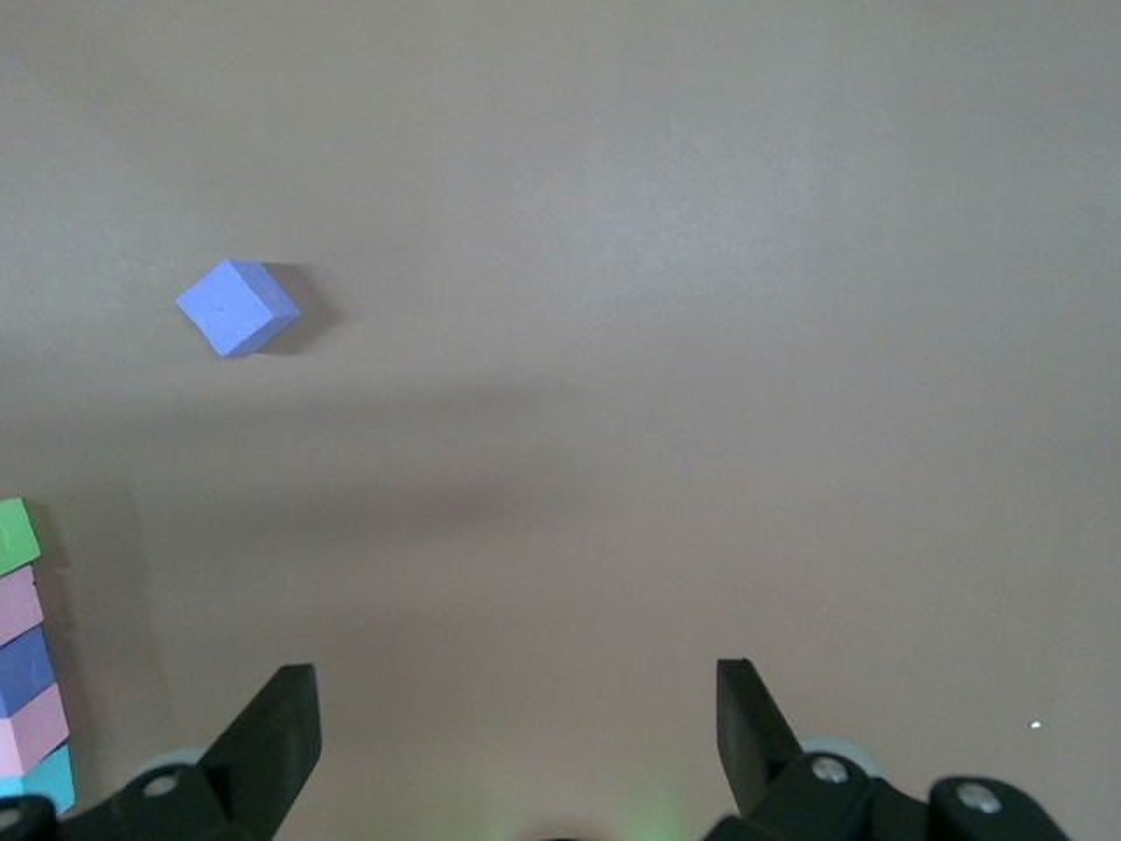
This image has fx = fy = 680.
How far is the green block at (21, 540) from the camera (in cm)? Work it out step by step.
Actual size ≈ 6.5 cm
Opposite edges: (21, 498), (21, 566)
Apparent size = 566 − 498 = 68 px
Depth = focal length × actual size / apparent size = 680 × 6.5 / 68 = 65.0 cm
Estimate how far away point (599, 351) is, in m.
0.61
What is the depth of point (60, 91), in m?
0.58
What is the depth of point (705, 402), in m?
0.62
